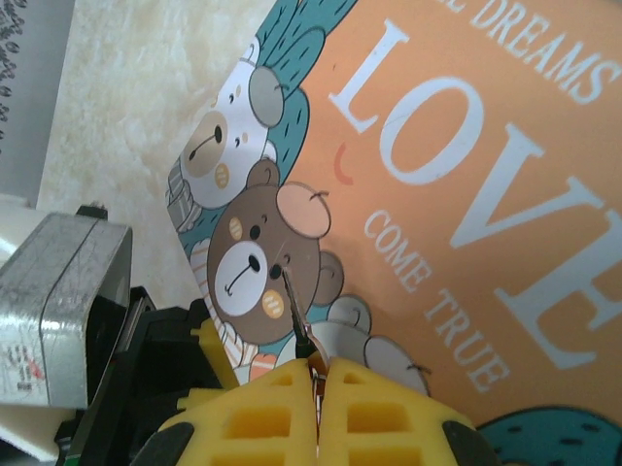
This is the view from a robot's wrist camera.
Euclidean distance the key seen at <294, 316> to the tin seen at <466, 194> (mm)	52
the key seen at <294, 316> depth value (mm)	100
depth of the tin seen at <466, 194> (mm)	76
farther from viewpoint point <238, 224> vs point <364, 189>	point <238, 224>
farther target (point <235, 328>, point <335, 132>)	point <235, 328>
